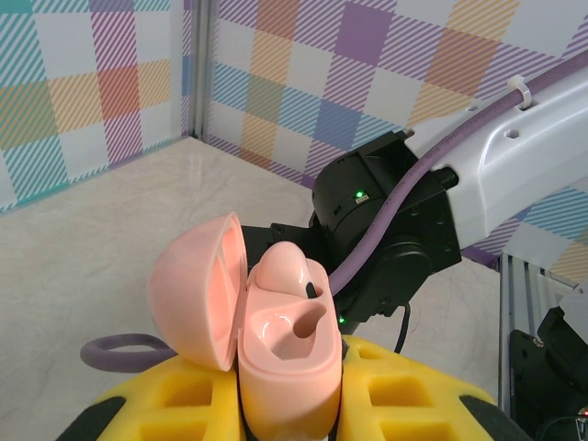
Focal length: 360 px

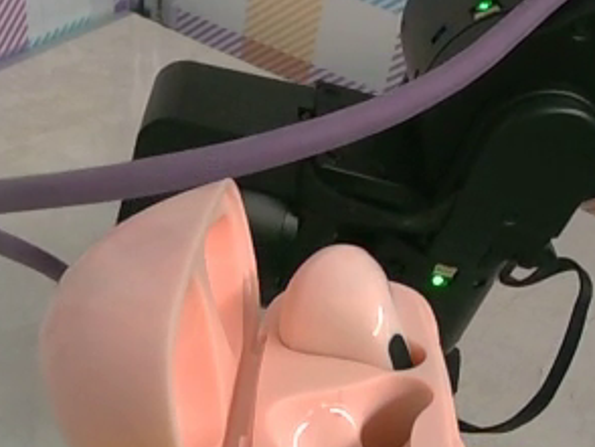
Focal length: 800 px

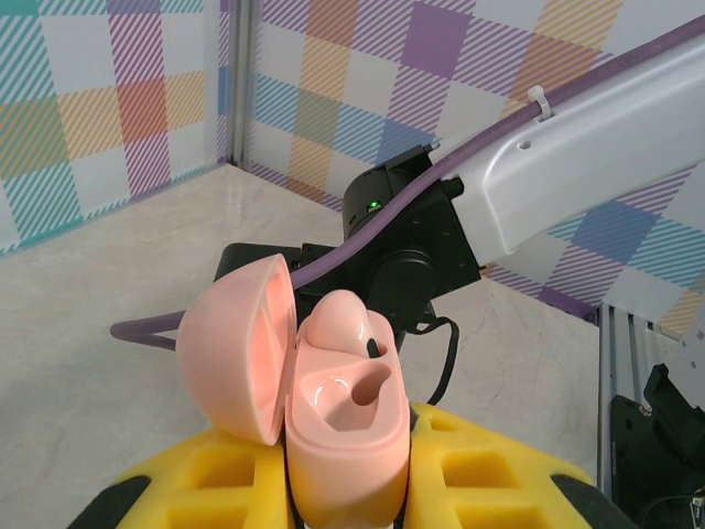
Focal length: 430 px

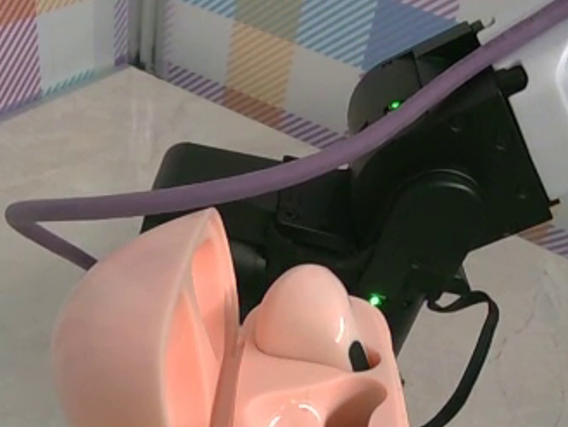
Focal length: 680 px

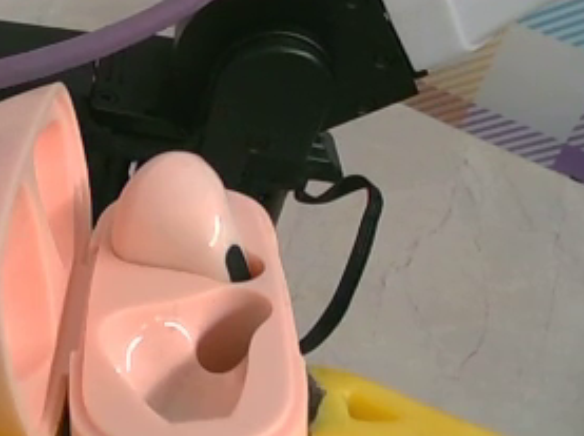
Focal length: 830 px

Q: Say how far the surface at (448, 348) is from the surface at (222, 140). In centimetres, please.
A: 32.7 centimetres.
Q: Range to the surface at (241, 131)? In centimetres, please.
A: 24.0 centimetres.
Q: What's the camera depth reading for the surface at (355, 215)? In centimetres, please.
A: 59.7 centimetres.
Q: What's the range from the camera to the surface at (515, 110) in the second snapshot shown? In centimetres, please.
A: 19.1 centimetres.
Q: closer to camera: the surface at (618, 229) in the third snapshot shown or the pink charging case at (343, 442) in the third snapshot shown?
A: The pink charging case at (343, 442) in the third snapshot shown.
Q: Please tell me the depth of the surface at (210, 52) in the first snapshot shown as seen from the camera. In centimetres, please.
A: 79.1 centimetres.
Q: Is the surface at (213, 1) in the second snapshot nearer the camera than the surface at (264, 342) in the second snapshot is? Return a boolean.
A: False
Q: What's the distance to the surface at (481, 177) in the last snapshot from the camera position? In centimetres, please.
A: 67.2 centimetres.
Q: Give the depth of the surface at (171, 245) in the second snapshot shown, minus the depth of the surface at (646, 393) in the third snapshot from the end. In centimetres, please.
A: -33.5 centimetres.
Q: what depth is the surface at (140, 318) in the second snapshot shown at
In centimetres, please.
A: 6.9 centimetres.
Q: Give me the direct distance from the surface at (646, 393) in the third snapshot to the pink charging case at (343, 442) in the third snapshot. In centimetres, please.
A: 46.5 centimetres.
